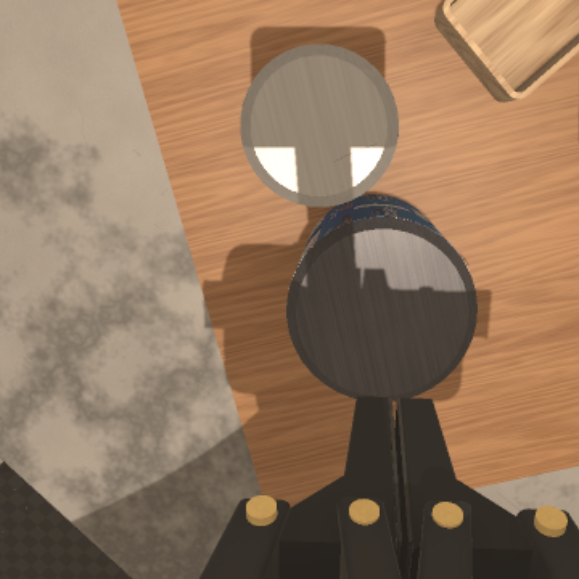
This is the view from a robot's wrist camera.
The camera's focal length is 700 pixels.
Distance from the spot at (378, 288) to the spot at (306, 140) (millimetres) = 65
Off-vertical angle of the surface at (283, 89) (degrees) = 90
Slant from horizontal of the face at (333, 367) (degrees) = 1
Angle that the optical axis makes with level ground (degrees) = 77
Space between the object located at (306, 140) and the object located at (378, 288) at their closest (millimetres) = 10
